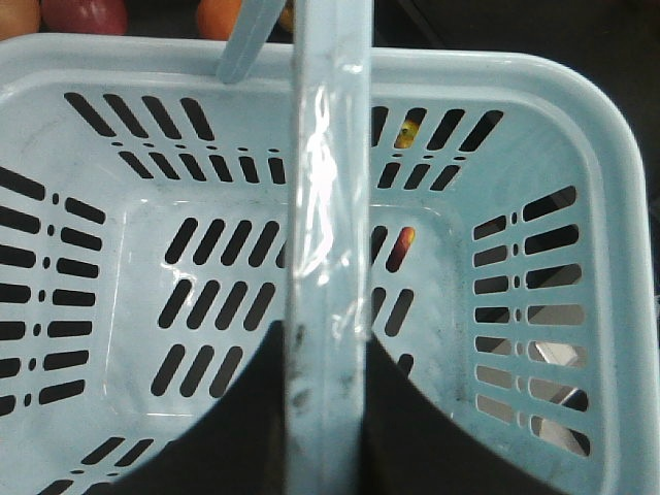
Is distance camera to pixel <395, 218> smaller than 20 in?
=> yes
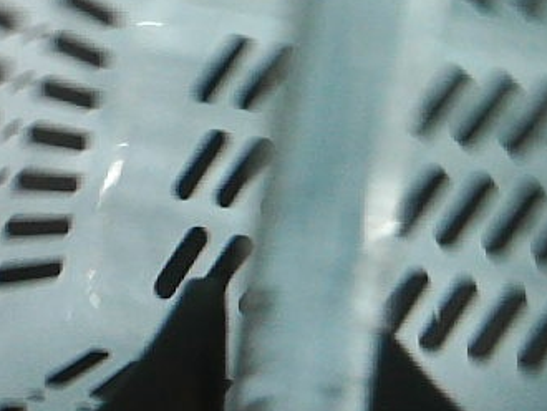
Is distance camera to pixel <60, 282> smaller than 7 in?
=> no
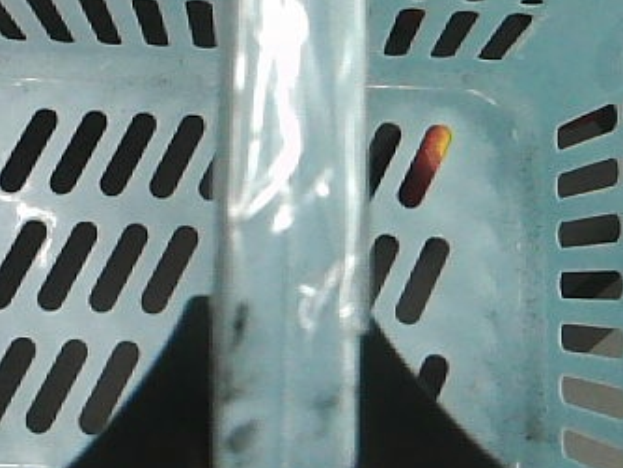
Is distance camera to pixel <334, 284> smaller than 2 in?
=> no
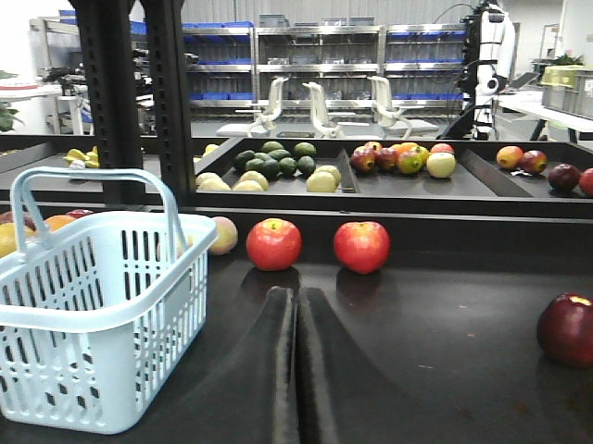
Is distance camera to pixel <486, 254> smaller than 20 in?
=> no
